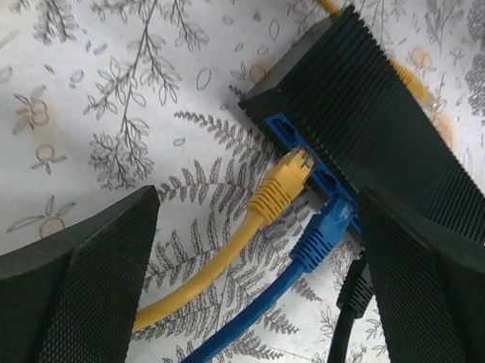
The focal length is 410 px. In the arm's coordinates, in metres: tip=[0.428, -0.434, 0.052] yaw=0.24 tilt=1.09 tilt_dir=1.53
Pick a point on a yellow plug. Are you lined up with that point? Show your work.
Yellow plug: pixel (281, 186)
Spot straight below the gripper: (223, 191)
Error right in the image ≈ 0.013 m
Error up in the image ≈ 0.002 m
Image right, in the arm's axes = (cos(yaw), sin(yaw)) = (cos(0.24), sin(0.24)) = (0.971, 0.238)
Image up, in the arm's axes = (-sin(yaw), cos(yaw)) = (-0.238, 0.971)
Move = error right × image right + error up × image up = 0.013 × (0.971, 0.238) + 0.002 × (-0.238, 0.971) = (0.012, 0.005) m
Target = tip + move = (0.428, -0.434) + (0.012, 0.005) = (0.440, -0.429) m
Length of the move = √(0.012² + 0.005²) = 0.013 m
Lined up (within 0.02 m)? 0.013 < 0.02, so yes
